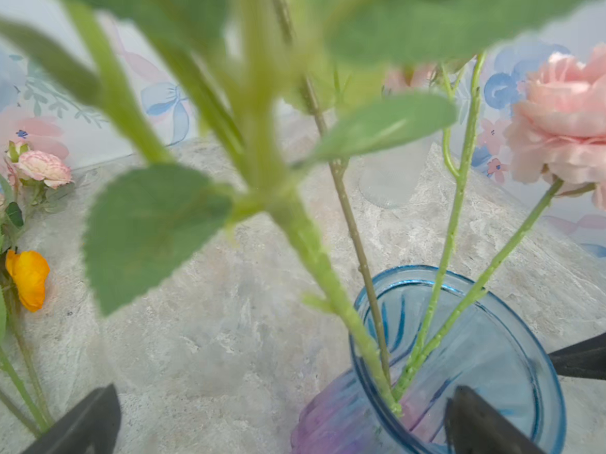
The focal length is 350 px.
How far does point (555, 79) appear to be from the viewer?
0.505ft

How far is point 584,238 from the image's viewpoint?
0.66 m

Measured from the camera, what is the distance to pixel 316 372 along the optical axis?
384mm

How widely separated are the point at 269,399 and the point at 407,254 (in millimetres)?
274

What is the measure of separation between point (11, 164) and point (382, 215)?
55.5 centimetres

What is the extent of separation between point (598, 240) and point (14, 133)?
947 mm

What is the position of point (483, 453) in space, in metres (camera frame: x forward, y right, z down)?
(0.083, 0.040, 0.047)

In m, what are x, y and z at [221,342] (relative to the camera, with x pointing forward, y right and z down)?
(0.386, -0.091, 0.118)

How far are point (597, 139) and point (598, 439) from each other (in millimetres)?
395

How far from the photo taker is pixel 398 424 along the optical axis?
15.1 centimetres

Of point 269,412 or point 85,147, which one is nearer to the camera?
point 269,412

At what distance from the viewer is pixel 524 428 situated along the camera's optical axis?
0.17m

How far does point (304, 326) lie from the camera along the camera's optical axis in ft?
1.36

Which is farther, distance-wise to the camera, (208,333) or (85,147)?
(85,147)

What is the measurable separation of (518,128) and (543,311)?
0.42m

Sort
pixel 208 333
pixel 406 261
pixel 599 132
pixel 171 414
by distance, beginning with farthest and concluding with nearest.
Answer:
1. pixel 406 261
2. pixel 208 333
3. pixel 171 414
4. pixel 599 132

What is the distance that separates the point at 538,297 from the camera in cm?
51.0

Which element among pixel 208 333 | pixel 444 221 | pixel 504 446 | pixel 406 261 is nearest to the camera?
pixel 504 446

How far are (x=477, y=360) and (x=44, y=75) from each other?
56.4cm

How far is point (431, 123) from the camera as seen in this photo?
0.07 meters

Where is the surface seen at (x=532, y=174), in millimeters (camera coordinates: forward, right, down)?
(170, 108, -24)

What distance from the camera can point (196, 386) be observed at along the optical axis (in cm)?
35.3

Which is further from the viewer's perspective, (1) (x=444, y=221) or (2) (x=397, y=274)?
(1) (x=444, y=221)
